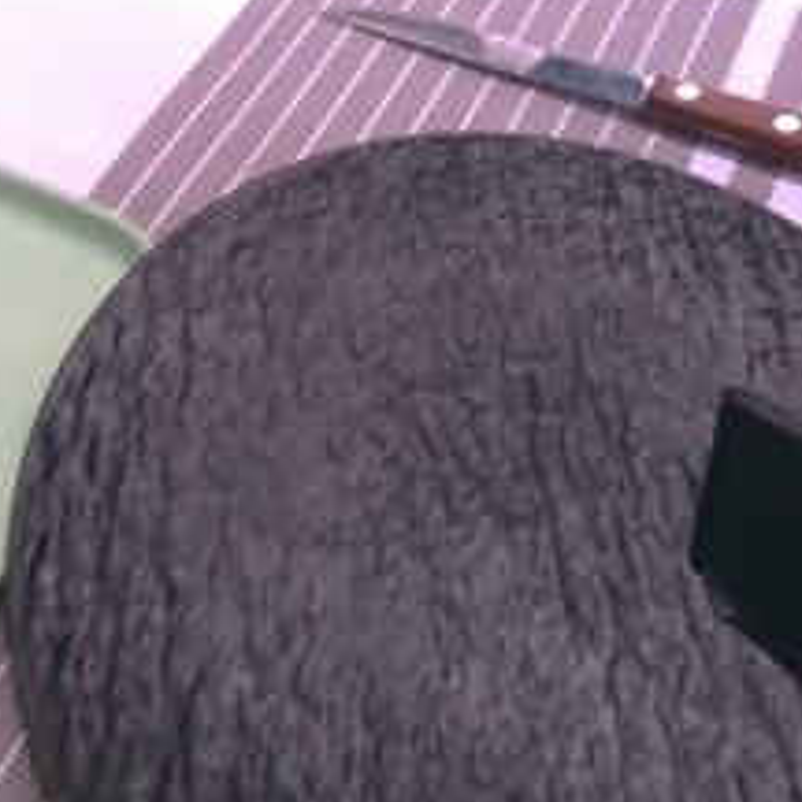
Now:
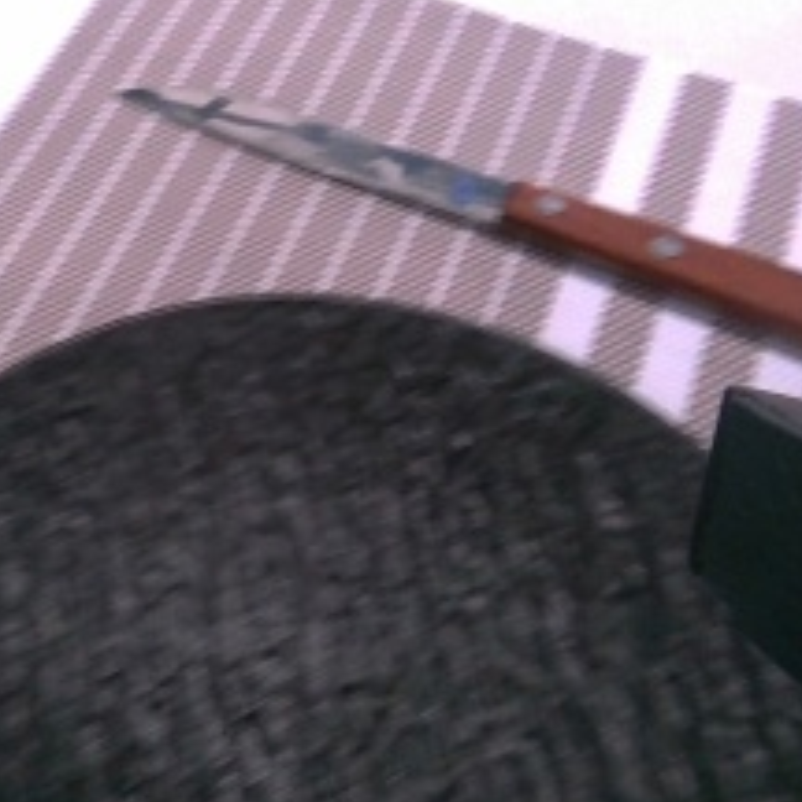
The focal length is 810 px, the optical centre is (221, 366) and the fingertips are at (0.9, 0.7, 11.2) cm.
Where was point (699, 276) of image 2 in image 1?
out of view
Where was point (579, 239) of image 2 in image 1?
[712, 117]
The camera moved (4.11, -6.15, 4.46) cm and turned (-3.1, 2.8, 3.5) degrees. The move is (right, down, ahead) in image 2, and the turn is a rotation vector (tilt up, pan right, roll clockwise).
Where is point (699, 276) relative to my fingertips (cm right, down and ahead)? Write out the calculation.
Same point in image 1: out of view, so can't triangulate
Estimated depth ~ 17.5 cm
Right of the camera = (x - centre x) * depth / focal length = (699 - 221) * 17.5 / 810 = 10.3 cm
Down from the camera = (y - centre y) * depth / focal length = (276 - 366) * 17.5 / 810 = -1.9 cm
From the fingertips = (right, down, depth) - fingertips = (10.3, -1.9, 17.5) - (0.9, 0.7, 11.2) = (9.4, -2.6, 6.3) cm
Between the fingers? no
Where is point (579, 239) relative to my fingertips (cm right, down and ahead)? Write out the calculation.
Same point in image 1: (712, 117)
Lens distortion: small
With the camera's turn undone = (712, 117) rotated by (3.1, -2.8, -3.5) degrees = (651, 48)
Parallax in y = 48 - 239 = -191 px
Pixels from centre = 48 - 366 = -318 px
Depth = (focal length * move down - pixels from centre * move ahead) / parallax = (810 * (-6.15) - (-318) * 4.46) / (-191) = (-4981.5 - (-1418.28)) / (-191) = -3563.22 / (-191) = 18.7 cm
Right of the camera = (x - centre x) * depth / focal length = (579 - 221) * 18.7 / 810 = 8.3 cm
Down from the camera = (y - centre y) * depth / focal length = (239 - 366) * 18.7 / 810 = -2.9 cm
From the fingertips = (right, down, depth) - fingertips = (8.3, -2.9, 18.7) - (0.9, 0.7, 11.2) = (7.4, -3.6, 7.5) cm
Between the fingers? no
